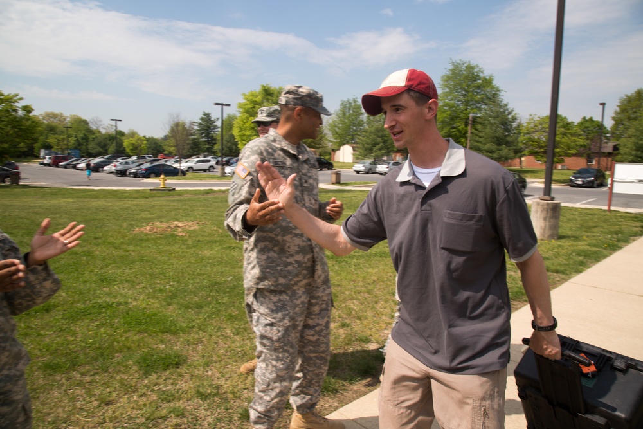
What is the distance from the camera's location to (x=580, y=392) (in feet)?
5.86

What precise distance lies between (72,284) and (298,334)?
161 inches

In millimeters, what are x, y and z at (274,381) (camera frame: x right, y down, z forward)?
(-266, 952, 2441)

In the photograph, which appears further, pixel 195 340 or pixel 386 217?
pixel 195 340

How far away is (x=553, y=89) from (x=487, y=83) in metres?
47.3

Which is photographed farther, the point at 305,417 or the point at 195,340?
the point at 195,340

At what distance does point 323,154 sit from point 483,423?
67907mm

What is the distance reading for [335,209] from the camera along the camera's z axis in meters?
2.89

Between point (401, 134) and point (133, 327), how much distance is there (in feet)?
11.2

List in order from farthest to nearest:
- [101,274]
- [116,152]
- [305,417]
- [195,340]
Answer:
[116,152] → [101,274] → [195,340] → [305,417]

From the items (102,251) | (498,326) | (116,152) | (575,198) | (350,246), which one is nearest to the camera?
(498,326)

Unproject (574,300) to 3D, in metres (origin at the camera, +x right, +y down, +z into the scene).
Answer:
(3.16, 1.07, 5.33)

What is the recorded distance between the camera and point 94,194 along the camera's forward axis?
65.9ft

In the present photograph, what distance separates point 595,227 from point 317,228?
1149 centimetres

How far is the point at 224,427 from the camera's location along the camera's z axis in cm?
271

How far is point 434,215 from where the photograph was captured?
173cm

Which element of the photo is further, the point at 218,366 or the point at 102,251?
the point at 102,251

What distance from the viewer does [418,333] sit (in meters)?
1.83

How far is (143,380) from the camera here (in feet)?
10.5

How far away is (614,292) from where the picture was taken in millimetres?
5641

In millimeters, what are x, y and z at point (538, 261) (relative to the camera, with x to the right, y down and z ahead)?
(865, 187, 1704)

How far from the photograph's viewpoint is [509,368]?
142 inches

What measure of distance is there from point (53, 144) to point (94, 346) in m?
88.7
